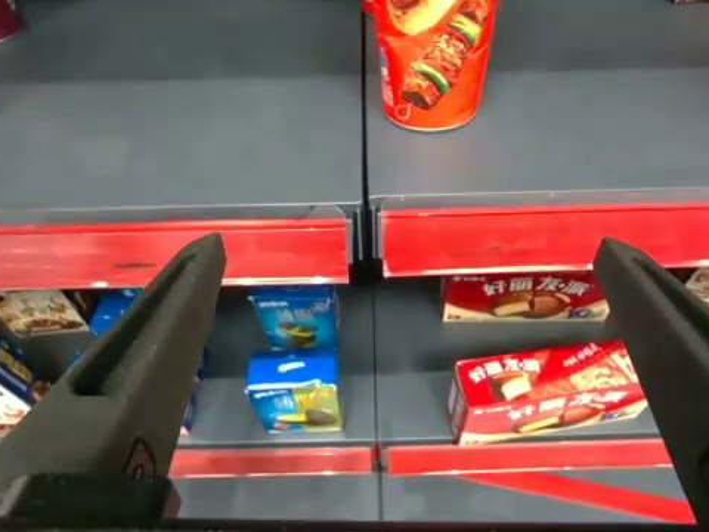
> How much distance separates the camera from the red chip can near (x=429, y=59), in cm? Number only.
30.9
> Which is closer to the camera if you compare the spot at (x=681, y=175) and the spot at (x=541, y=368)?
spot at (x=681, y=175)
> Is the spot at (x=223, y=89) nearer than 16 cm to the camera or not?
no
> I need to know if the spot at (x=483, y=262) is closer than 80 cm to the camera.
yes
> Give me the depth of the spot at (x=163, y=395). (Unit: cm) Number only.
9.2
> Estimate the distance between the camera and the spot at (x=172, y=133). (Unit: cm) Number only.
34.7
> Please determine how far apart the red chip can near (x=429, y=59) and the spot at (x=172, y=133) are. (Unit: cm) Number only.
18.4
> At what distance from the camera does the spot at (x=432, y=89) appear, in cm? Number only.
32.4
